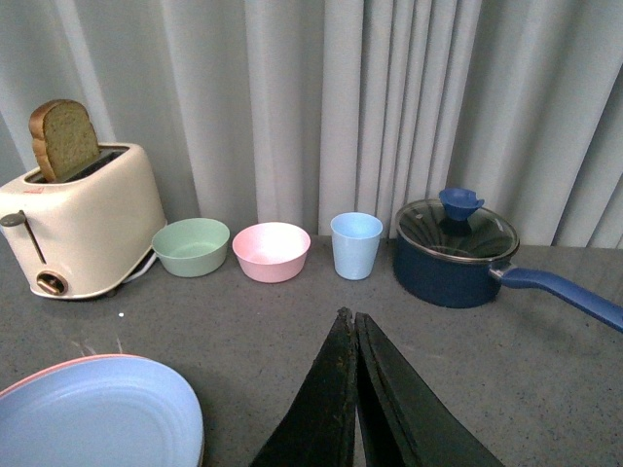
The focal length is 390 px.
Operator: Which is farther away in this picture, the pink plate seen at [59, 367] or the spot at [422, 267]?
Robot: the spot at [422, 267]
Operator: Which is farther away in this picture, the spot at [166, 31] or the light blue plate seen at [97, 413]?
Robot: the spot at [166, 31]
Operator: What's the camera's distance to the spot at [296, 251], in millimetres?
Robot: 609mm
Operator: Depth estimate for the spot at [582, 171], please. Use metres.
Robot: 0.599m
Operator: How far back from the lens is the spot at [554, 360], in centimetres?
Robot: 45.0cm
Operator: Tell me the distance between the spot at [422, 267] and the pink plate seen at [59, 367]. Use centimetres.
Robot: 43.2cm
